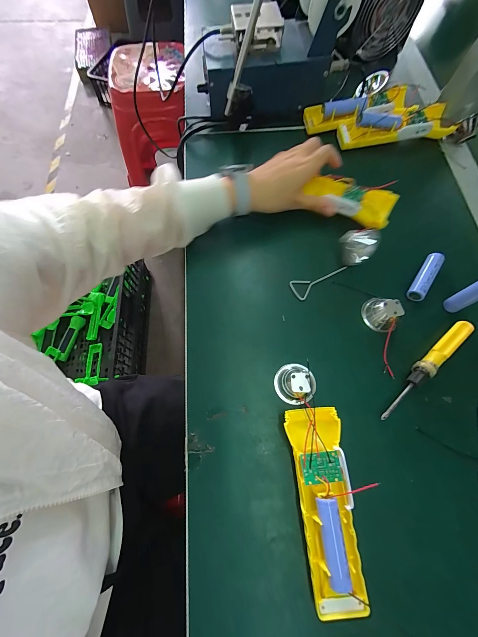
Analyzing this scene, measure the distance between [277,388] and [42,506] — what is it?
22.9 centimetres

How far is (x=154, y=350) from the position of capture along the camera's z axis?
1038 millimetres

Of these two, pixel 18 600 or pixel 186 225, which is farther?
pixel 186 225

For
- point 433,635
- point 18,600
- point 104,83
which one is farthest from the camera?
point 104,83

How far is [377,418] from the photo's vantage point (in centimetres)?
27.1

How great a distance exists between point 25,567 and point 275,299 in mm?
337

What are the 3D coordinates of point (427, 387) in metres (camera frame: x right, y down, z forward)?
(0.205, 0.078, 0.291)

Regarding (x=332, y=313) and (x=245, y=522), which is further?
(x=332, y=313)

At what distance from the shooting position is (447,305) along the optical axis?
0.329 m

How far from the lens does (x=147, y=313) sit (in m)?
1.131

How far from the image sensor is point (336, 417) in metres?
0.251

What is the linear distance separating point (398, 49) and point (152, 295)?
3.259 ft

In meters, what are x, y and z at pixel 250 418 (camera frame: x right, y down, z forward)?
(0.012, 0.109, 0.271)

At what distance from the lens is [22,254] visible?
0.206 meters

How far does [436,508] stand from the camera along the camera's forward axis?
0.805 ft

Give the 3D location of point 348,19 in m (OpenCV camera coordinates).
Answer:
(0.142, -0.388, 0.375)

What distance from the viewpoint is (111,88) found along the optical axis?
876 millimetres

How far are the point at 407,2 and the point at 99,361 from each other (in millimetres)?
1068

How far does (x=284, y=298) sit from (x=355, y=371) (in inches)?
4.59

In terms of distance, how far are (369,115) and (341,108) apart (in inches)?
1.70

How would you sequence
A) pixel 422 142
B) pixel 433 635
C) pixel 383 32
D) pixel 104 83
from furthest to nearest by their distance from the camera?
pixel 104 83 > pixel 383 32 > pixel 422 142 > pixel 433 635

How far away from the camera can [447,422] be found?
10.96 inches

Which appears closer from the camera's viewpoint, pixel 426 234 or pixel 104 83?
pixel 426 234
